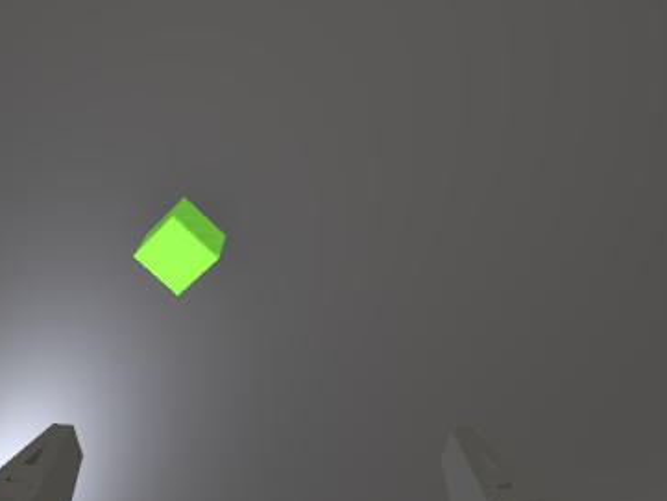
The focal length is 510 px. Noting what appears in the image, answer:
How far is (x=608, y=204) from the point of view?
0.191 meters

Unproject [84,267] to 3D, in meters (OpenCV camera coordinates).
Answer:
(-0.099, 0.006, 0.185)

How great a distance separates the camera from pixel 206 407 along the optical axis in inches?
8.59

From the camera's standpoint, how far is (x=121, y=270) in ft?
0.613

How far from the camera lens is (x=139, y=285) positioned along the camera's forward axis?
190mm

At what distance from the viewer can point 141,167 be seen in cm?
17.1

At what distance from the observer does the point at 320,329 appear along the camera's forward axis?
20.5 cm

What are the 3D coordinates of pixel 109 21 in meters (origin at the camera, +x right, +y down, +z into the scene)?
(-0.073, -0.080, 0.148)

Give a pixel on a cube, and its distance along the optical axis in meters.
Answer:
(181, 246), 0.162 meters

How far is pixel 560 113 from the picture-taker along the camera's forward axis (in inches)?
6.86

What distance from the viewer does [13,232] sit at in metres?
0.175
